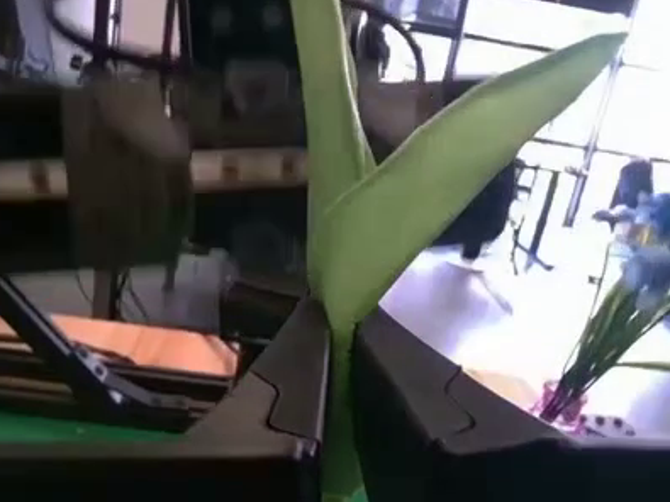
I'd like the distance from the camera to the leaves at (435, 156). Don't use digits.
four inches
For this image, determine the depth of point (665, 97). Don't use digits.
one hundred seventy-two inches
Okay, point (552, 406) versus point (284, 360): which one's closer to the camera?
point (284, 360)
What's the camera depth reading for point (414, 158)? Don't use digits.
four inches
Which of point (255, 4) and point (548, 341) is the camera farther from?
point (548, 341)
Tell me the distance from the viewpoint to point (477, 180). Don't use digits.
four inches
